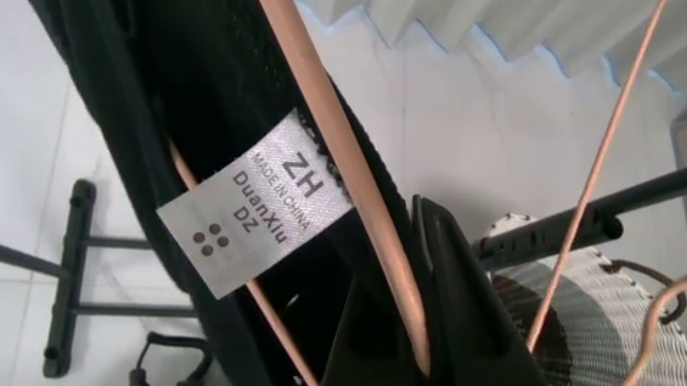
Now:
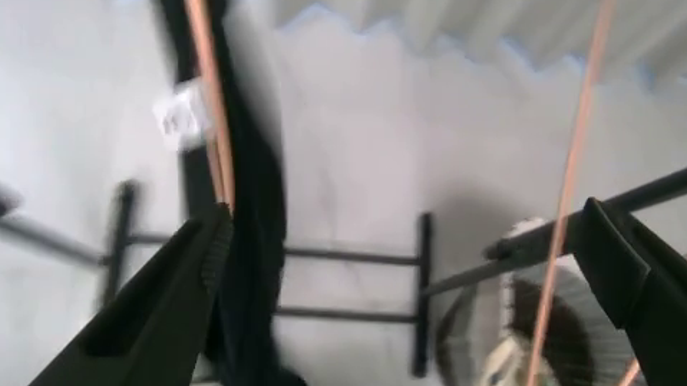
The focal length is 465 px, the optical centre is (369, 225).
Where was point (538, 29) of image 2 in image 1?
[511, 20]
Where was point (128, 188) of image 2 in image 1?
[86, 189]
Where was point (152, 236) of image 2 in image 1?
[114, 238]
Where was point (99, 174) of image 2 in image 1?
[48, 176]
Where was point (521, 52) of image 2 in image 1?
[493, 43]
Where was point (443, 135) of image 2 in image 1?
[417, 128]
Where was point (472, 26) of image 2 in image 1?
[445, 16]
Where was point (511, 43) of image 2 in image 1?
[483, 34]
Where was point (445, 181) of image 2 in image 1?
[420, 175]
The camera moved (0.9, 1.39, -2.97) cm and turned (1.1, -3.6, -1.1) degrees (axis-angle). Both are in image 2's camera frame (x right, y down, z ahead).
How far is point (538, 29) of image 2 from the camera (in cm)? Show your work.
Match in image 1: (511, 20)
Lens distortion: small
Corrected for the turn = (511, 20) rotated by (-1.1, 3.6, 1.1) degrees = (546, 29)
Shift in x = 546 − 538 = 8 px, too small to triangulate
Depth by eye ≈ 123.3 cm
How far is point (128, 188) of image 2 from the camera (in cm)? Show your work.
Match in image 1: (86, 189)
Lens distortion: small
Corrected for the turn = (86, 189) rotated by (-1.1, 3.6, 1.1) degrees = (126, 194)
Shift in y = 194 − 188 = 6 px, too small to triangulate
Depth by eye ≈ 102.2 cm
